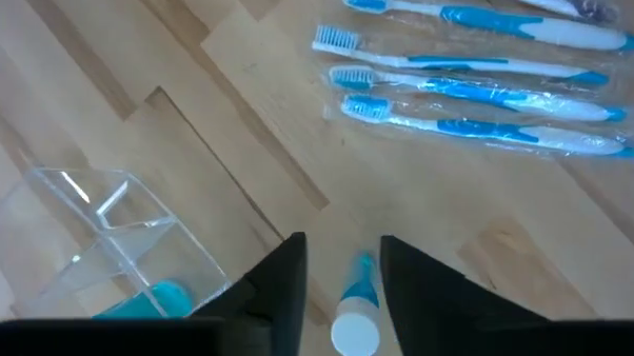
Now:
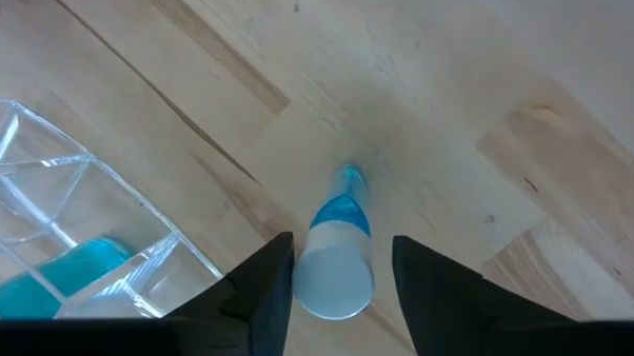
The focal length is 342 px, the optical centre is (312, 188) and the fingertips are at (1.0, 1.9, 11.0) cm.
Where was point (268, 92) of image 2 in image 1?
[314, 193]
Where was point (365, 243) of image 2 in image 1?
[376, 313]
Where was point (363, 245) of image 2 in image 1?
[375, 314]
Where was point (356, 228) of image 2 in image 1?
[371, 303]
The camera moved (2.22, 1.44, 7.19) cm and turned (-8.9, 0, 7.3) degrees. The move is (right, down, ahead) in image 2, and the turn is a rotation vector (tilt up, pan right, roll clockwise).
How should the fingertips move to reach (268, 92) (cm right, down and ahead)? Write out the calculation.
Match in image 1: (314, 193)
Lens distortion: small
Without the rotation = (314, 193) rotated by (8.9, 0, -7.3) degrees = (311, 139)
Parallax in y = 139 - 92 = 47 px
Pixels from centre = 139 - 188 = -49 px
Depth = (focal length × move down - pixels from centre × move ahead) / parallax = (342 × 1.44 - (-49) × 7.19) / 47 = (492.48 - (-352.31)) / 47 = 844.79 / 47 = 18.0 cm
Right of the camera = (x - centre x) × depth / focal length = (268 - 312) × 18.0 / 342 = -2.3 cm
Down from the camera = (y - centre y) × depth / focal length = (92 - 188) × 18.0 / 342 = -5.1 cm
From the fingertips = (right, down, depth) - fingertips = (-2.3, -5.1, 18.0) - (1.0, 1.9, 11.0) = (-3.3, -7.0, 7.0) cm
Between the fingers? no
